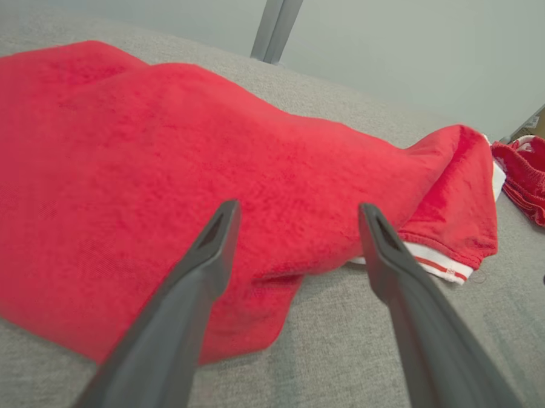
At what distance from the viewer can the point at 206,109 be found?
0.148 m

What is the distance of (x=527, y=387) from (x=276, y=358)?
0.169 m

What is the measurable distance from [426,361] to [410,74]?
82.2 centimetres

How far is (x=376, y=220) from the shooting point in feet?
0.294

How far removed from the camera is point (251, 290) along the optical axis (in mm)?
110

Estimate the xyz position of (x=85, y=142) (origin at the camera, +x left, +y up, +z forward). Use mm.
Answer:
(86, 29, 138)

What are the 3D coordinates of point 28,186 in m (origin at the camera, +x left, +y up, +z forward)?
(0.102, 0.007, 0.125)

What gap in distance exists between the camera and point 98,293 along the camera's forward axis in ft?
0.356

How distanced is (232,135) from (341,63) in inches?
24.70

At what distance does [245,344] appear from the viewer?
0.114m

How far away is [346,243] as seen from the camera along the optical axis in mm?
124

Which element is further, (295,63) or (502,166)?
(295,63)

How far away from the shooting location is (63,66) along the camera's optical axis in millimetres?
160

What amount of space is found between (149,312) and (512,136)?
1.273 metres

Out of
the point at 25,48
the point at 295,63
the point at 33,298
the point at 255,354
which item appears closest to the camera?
the point at 33,298

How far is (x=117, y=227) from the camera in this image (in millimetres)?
120

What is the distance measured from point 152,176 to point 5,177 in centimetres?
6.1

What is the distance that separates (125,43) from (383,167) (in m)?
0.233

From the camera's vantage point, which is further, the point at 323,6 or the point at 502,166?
the point at 323,6

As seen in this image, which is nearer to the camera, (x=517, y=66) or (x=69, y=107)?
(x=69, y=107)

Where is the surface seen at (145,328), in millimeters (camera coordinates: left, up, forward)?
(25, -25, 60)

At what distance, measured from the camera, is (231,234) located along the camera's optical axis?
9.1 centimetres

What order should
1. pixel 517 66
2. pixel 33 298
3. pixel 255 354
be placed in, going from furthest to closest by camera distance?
pixel 517 66 → pixel 255 354 → pixel 33 298
